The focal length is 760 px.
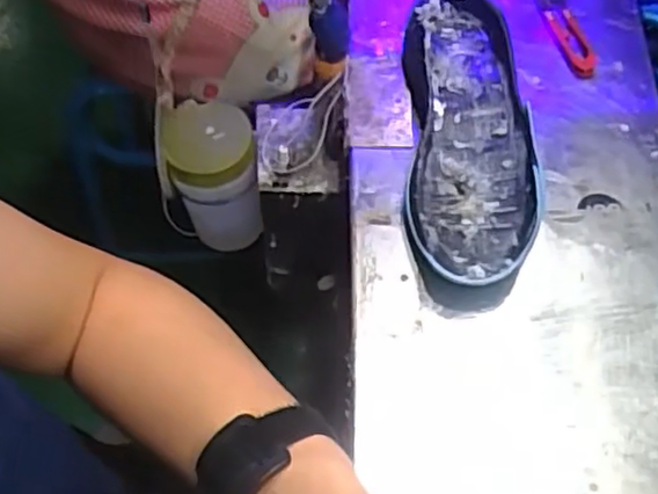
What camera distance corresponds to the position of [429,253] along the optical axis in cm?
49.4

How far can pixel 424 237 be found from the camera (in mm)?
499

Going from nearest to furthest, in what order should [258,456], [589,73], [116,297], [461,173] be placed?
[258,456] → [116,297] → [461,173] → [589,73]

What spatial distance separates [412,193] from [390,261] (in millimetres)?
48

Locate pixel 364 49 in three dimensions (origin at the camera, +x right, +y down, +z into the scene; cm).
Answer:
(2.8, -15.5, 60.8)

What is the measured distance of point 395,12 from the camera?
0.62m

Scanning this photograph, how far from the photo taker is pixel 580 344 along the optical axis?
476mm

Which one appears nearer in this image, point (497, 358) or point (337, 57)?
point (497, 358)

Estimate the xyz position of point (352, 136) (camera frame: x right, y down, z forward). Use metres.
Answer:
(0.018, -0.080, 0.560)

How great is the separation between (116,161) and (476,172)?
60.5 cm

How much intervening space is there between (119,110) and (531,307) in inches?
25.74

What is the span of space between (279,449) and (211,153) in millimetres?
344

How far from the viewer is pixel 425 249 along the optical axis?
0.49 meters

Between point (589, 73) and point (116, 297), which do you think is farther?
point (589, 73)

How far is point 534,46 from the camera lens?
2.009ft

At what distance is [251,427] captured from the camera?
12.57 inches

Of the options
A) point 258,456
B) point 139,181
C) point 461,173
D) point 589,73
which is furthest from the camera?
point 139,181

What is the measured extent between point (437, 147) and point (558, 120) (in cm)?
10.5

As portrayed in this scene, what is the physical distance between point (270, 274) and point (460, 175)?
248 mm

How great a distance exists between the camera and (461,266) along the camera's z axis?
490mm

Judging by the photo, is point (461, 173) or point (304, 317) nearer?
point (461, 173)

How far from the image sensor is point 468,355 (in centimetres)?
47.7

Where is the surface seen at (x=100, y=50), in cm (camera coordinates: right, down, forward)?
(-24.6, -21.1, 84.9)
